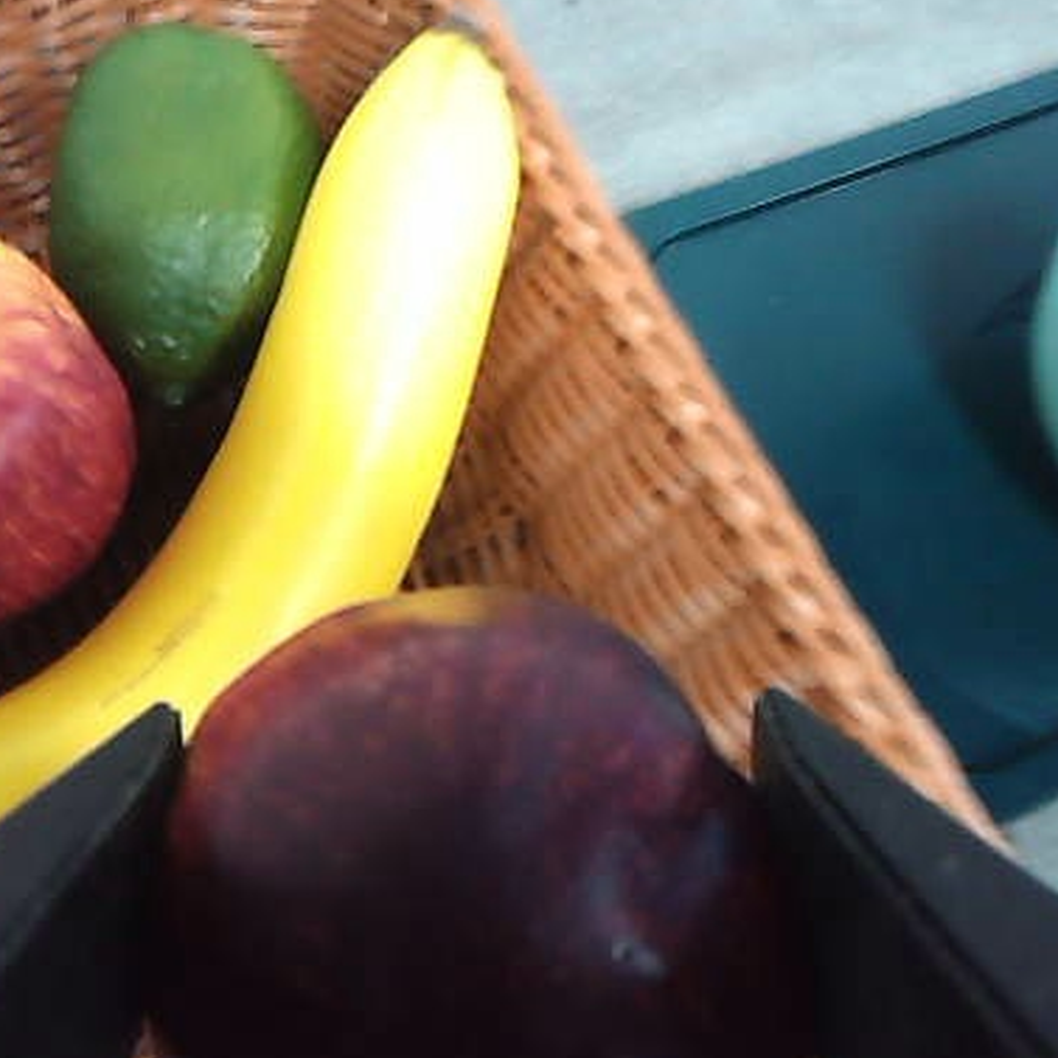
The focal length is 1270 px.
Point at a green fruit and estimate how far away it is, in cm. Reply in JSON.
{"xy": [189, 152], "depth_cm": 25.2}
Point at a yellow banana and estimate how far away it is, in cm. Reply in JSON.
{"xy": [307, 512], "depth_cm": 23.0}
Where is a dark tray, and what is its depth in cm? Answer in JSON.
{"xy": [857, 279], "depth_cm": 32.7}
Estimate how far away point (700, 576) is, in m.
0.238
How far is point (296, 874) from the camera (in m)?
0.094
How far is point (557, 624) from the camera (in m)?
0.109
